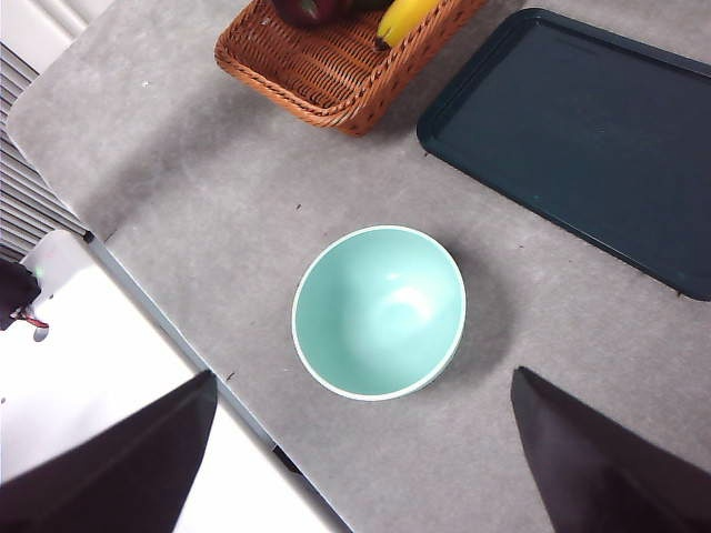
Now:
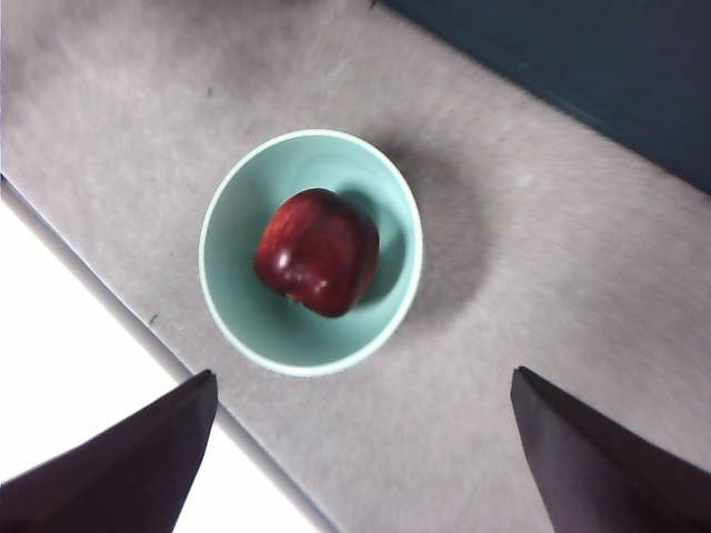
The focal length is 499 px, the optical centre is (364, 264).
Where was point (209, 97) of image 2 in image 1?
[298, 210]
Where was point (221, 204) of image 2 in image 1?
[313, 275]
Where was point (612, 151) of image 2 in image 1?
[602, 257]
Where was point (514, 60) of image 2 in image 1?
[528, 194]
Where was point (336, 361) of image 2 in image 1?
[391, 392]
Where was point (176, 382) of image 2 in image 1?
[243, 430]
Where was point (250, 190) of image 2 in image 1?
[333, 268]
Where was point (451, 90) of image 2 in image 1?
[482, 212]
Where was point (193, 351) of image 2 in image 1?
[262, 403]
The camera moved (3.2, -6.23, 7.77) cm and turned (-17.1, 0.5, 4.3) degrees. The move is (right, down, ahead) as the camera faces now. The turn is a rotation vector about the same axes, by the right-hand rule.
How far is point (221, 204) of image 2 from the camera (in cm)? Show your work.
In image 1: (313, 275)
Lens distortion: small
Without the rotation = (313, 275) rotated by (17.1, -0.5, -4.3) degrees = (302, 127)
Shift in x = 302 − 221 = 81 px
Pixels from centre = 302 − 364 = -62 px
Depth = (focal length × move right − pixels from centre × move ahead) / shift = (499 × 3.2 − (-62) × 7.77) / 81 = (1596.8 − (-481.74)) / 81 = 2078.54 / 81 = 25.7 cm
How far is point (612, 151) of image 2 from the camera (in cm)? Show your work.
In image 1: (602, 257)
Lens distortion: small
Without the rotation = (602, 257) rotated by (17.1, -0.5, -4.3) degrees = (603, 84)
Shift in y = 84 − 151 = -67 px
Pixels from centre = 84 − 264 = -180 px
Depth = (focal length × move down − pixels from centre × move ahead) / shift = (499 × (-6.23) − (-180) × 7.77) / (-67) = (-3108.77 − (-1398.6)) / (-67) = -1710.17 / (-67) = 25.5 cm
